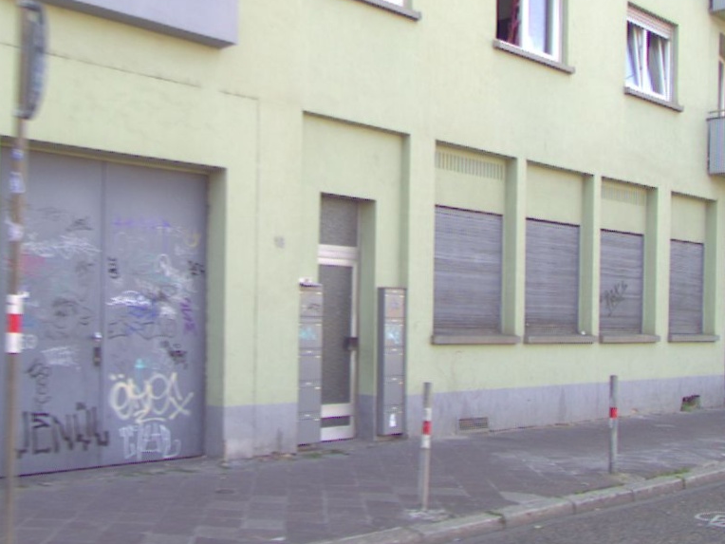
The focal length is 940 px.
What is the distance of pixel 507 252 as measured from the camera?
13.2 meters

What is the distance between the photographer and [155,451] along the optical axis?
8.85 m

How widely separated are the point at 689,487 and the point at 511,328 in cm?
392

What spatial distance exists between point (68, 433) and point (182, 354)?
1428 millimetres

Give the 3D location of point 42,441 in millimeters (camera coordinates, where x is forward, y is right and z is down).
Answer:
(7926, -2807, 1437)

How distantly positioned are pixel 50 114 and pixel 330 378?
14.9 ft

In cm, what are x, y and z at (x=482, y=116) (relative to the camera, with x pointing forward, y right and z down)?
(1244, 147, -189)

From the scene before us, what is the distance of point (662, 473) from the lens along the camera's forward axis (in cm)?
976

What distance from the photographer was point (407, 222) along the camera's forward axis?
37.4 ft

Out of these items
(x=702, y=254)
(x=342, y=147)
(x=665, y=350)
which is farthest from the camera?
(x=702, y=254)

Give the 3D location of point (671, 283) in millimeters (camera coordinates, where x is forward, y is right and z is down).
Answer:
(16275, 4927, 195)

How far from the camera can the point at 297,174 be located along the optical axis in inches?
392

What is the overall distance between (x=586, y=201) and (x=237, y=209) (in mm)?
7026

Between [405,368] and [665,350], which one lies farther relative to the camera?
[665,350]

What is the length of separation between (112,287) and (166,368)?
100 cm

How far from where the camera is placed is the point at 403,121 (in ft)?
37.0

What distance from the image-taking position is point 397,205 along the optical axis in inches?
446

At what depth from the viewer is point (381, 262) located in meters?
11.2

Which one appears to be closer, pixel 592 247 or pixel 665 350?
pixel 592 247

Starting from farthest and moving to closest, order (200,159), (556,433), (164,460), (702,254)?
1. (702,254)
2. (556,433)
3. (200,159)
4. (164,460)

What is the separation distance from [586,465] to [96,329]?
5.05 meters

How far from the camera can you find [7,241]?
772 centimetres
